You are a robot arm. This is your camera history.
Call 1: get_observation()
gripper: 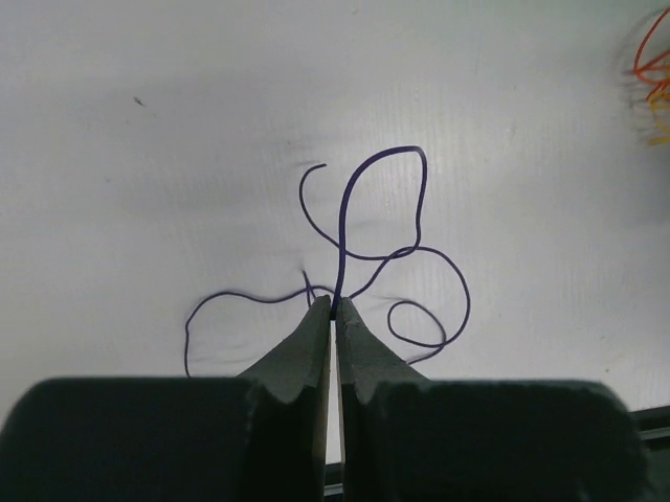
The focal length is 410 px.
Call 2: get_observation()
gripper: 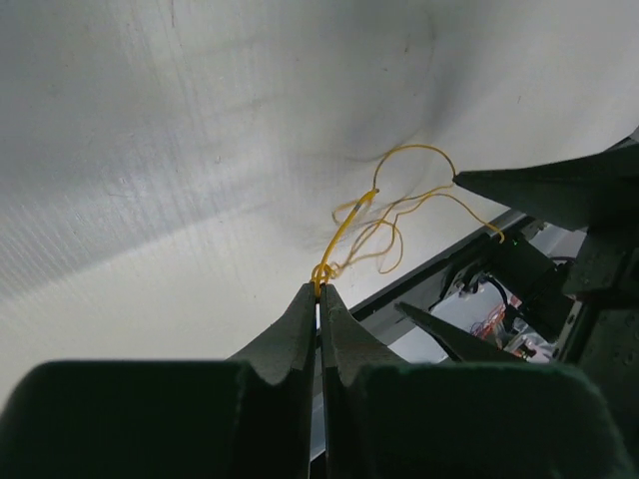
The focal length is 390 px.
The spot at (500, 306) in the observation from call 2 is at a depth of 90.3 cm.
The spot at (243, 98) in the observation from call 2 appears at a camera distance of 14.2 cm.
